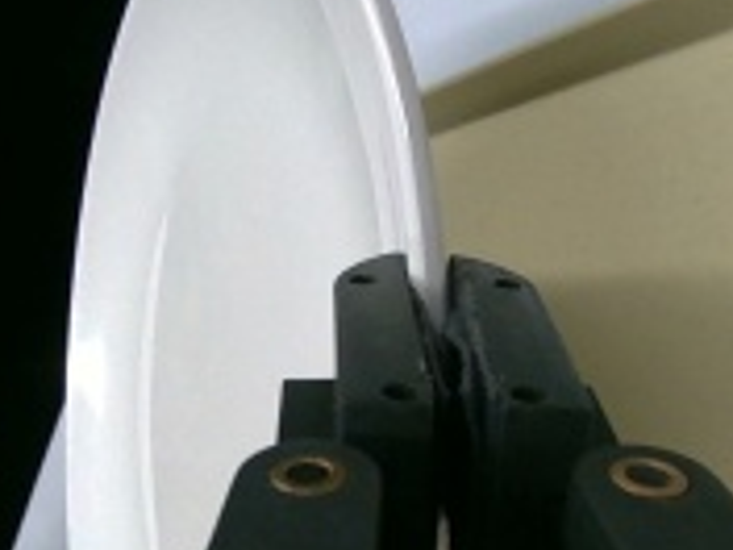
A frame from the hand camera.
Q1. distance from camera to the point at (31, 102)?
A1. approximately 120.5 centimetres

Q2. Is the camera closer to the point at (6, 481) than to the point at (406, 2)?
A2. no

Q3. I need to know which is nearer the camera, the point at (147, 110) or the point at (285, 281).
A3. the point at (285, 281)

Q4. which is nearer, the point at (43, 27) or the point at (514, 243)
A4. the point at (514, 243)

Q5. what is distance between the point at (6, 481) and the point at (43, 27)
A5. approximately 61.2 centimetres

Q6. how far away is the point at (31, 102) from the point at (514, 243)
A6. approximately 110.8 centimetres

